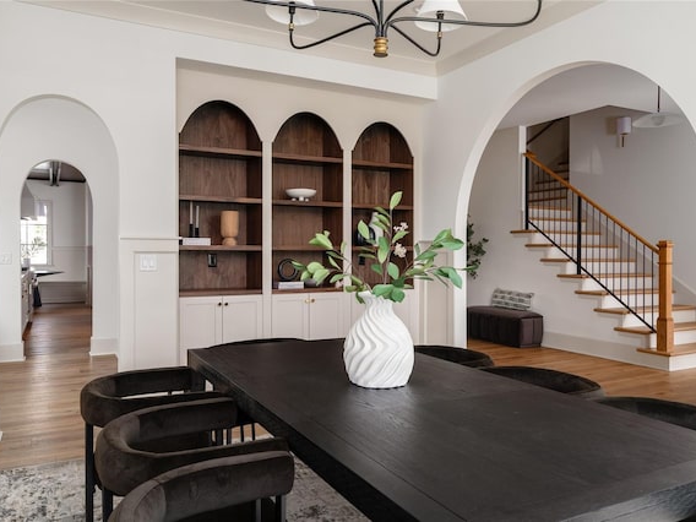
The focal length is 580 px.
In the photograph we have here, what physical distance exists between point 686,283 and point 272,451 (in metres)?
7.42

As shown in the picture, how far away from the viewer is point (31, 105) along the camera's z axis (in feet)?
21.3

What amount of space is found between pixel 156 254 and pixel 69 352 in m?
3.42

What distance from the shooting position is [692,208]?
7.38 meters

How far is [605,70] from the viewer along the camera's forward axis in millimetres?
5501

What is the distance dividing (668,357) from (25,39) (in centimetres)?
617

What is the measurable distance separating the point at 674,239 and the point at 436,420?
7.20 meters

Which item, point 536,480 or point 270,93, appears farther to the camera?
point 270,93

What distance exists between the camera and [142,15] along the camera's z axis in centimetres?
416

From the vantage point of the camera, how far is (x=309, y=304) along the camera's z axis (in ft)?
16.6

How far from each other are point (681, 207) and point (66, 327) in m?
9.00

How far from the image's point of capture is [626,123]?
756 centimetres

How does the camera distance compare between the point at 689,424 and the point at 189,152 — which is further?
the point at 189,152

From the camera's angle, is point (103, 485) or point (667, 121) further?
point (667, 121)

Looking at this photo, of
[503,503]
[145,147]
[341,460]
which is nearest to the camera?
[503,503]

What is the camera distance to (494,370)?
8.67ft

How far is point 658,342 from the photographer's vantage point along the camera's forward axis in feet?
19.9

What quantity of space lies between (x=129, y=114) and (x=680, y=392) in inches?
195

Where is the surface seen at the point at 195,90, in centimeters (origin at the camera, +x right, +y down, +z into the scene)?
(-122, -136, 468)

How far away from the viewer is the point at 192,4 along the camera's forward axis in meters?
4.06

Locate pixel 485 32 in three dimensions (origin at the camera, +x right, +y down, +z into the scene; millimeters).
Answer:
(1060, -1757, 4483)

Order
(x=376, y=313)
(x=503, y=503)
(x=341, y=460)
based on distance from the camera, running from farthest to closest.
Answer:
(x=376, y=313)
(x=341, y=460)
(x=503, y=503)

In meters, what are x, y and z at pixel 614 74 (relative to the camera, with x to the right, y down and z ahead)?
(2.57, -1.80, 5.61)
